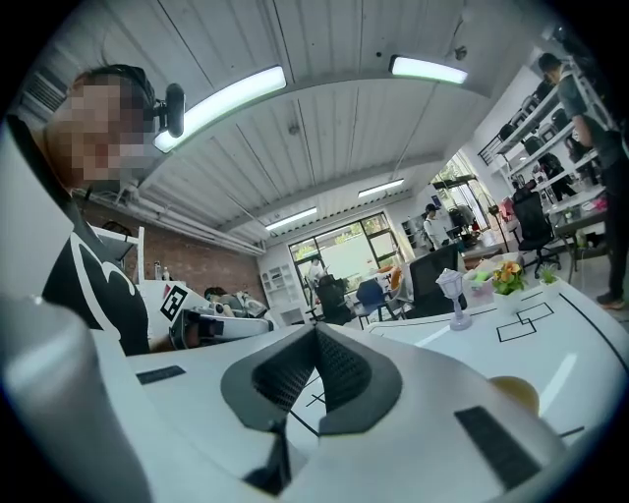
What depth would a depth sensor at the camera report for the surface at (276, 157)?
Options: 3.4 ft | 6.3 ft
6.3 ft
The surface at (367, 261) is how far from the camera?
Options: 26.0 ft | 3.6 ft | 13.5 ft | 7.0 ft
13.5 ft
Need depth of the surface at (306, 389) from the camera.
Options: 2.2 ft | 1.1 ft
1.1 ft
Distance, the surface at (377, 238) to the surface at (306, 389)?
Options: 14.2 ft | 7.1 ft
14.2 ft
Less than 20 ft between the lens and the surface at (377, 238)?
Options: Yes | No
Yes
